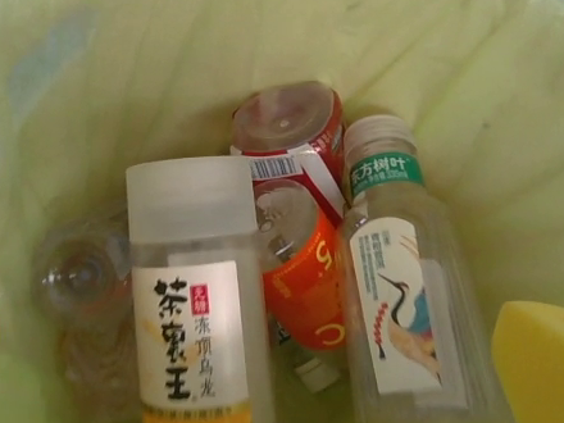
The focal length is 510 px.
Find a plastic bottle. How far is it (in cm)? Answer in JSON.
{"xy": [207, 386], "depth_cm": 19.3}
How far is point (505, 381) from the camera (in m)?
0.090
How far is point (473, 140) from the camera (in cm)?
26.5
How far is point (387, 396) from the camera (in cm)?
20.8
